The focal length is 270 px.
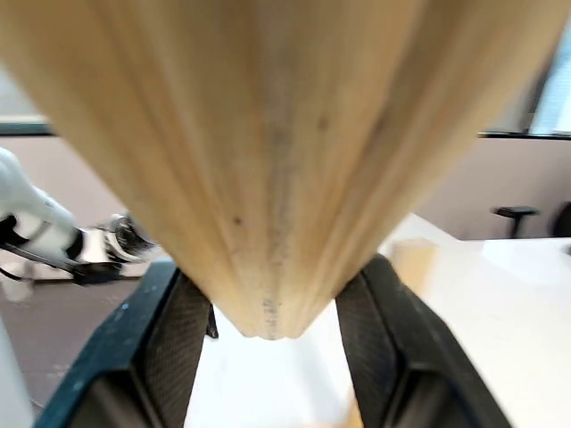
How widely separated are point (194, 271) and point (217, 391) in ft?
1.11

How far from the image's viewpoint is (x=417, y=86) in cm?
3.5

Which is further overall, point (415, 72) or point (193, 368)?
point (193, 368)

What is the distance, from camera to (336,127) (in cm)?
3.7

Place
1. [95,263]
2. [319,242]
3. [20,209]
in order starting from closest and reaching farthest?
[319,242] → [20,209] → [95,263]

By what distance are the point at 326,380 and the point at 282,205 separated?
371 millimetres

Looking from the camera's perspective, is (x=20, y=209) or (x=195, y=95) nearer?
(x=195, y=95)

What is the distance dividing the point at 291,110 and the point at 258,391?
0.38 m

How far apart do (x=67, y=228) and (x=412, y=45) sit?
40.4 centimetres

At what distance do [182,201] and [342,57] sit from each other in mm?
34

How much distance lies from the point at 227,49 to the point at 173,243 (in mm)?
39

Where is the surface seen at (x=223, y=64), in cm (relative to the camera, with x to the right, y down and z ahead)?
(-0.7, -2.0, 3.2)

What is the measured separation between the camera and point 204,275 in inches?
2.67

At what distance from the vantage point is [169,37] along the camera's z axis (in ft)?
0.10

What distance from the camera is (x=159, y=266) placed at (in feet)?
0.24

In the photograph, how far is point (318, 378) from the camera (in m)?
0.36

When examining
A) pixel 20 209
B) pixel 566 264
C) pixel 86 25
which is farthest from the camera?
pixel 566 264

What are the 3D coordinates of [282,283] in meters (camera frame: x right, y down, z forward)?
(0.000, 0.014, 0.067)

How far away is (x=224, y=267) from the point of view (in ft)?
0.21

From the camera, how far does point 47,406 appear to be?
0.149ft

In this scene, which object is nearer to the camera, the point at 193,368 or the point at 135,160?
the point at 135,160

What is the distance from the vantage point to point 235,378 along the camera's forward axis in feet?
1.17

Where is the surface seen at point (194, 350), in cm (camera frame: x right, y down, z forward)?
(-2.5, 3.5, 7.7)
